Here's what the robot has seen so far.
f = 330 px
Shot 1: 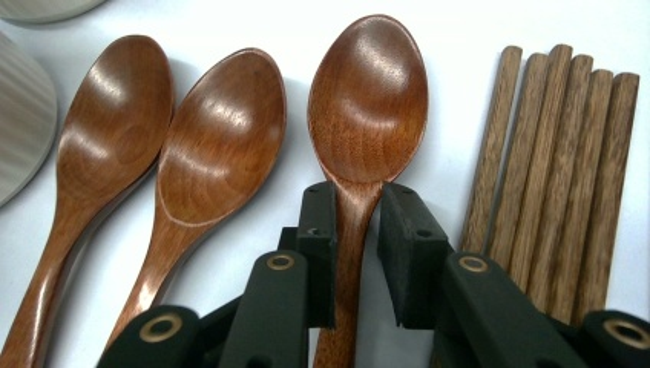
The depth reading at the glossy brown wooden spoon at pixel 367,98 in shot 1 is 0.10 m.
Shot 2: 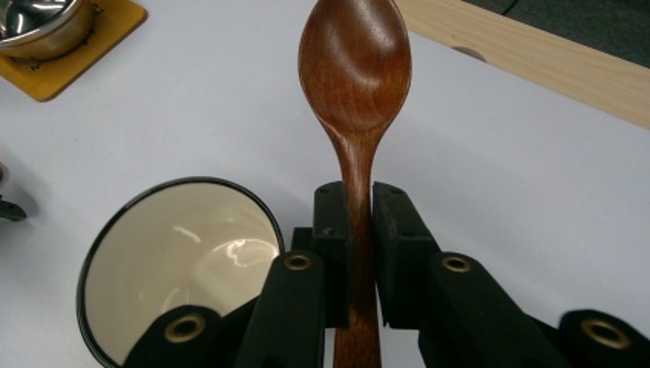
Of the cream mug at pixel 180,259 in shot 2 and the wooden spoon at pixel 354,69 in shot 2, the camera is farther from the cream mug.
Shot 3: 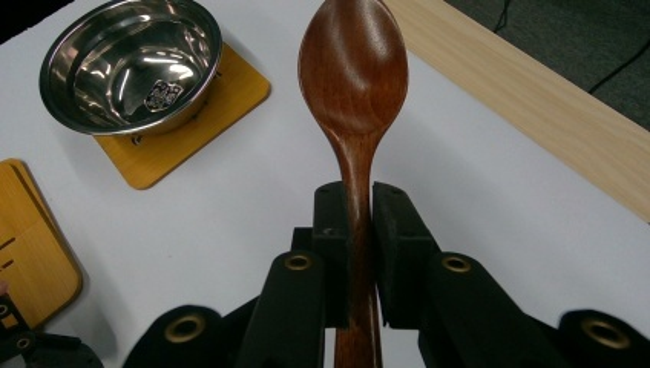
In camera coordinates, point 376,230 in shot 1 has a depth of 0.10 m.
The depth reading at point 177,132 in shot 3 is 0.27 m.
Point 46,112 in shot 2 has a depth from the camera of 0.31 m.
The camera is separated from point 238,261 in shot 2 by 0.23 m.
